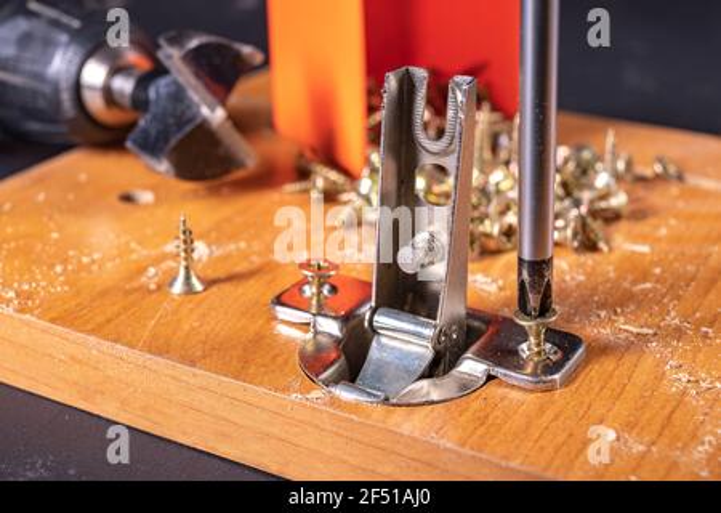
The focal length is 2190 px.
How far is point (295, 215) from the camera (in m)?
0.490
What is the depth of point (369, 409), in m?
0.405
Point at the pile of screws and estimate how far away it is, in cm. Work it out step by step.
Position in the image: (500, 183)
Opposite edges: (298, 167), (680, 180)
Size in the image = sqrt((680 - 298)^2 + (180 - 167)^2) = 382 px
Actual size ≈ 8.5 cm
Distance = focal length * actual size / size in the image = 2190 * 8.5 / 382 = 48.7 cm
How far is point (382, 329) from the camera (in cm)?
42.4
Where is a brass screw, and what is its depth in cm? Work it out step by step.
Position in the image: (185, 263)
Opposite edges: (185, 215), (186, 294)
Size in the image = sqrt((186 - 185)^2 + (294 - 215)^2) = 79 px
Actual size ≈ 1.6 cm
Distance = focal length * actual size / size in the image = 2190 * 1.6 / 79 = 44.4 cm
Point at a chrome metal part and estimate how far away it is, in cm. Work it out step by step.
Position in the image: (420, 282)
Opposite edges: (414, 68), (423, 401)
Size in the image = sqrt((423 - 414)^2 + (401 - 68)^2) = 333 px
Actual size ≈ 6.4 cm
Distance = focal length * actual size / size in the image = 2190 * 6.4 / 333 = 42.1 cm
